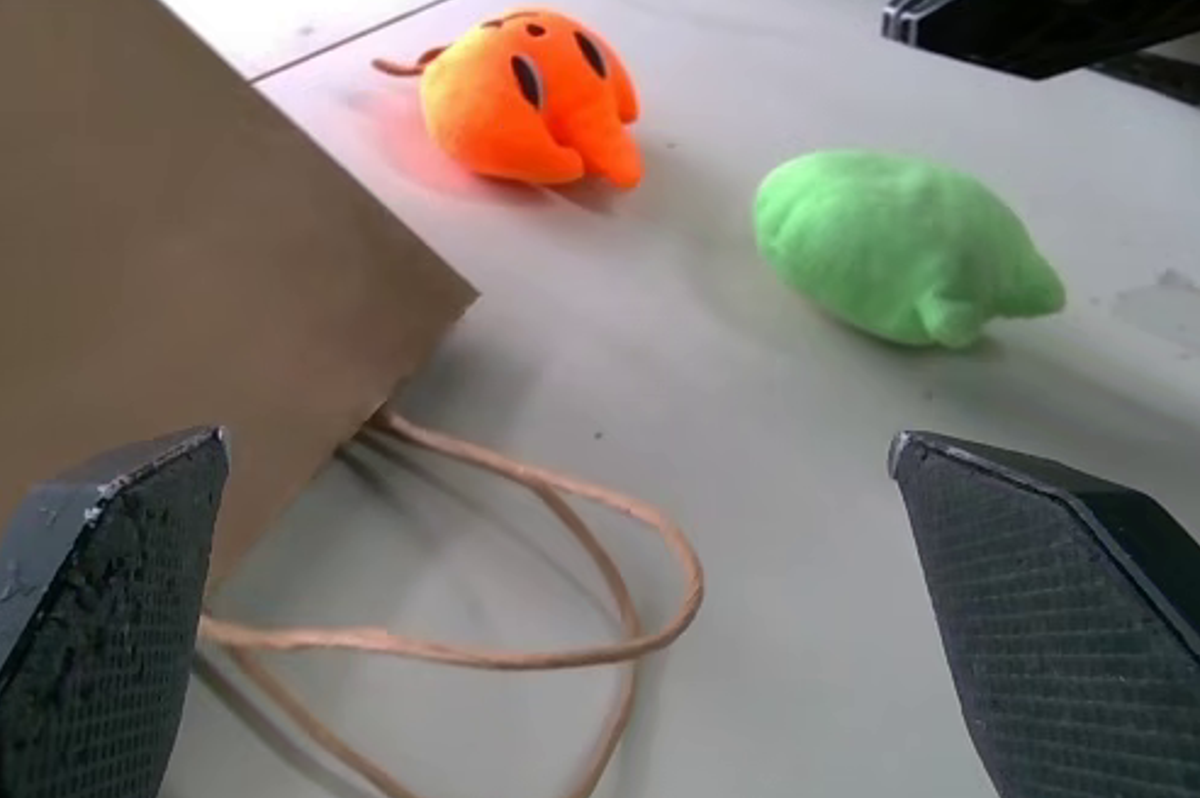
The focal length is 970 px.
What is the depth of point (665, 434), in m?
0.27
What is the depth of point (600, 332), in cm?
30.3
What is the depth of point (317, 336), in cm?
24.5
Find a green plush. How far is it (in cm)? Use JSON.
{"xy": [896, 249], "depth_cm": 29.9}
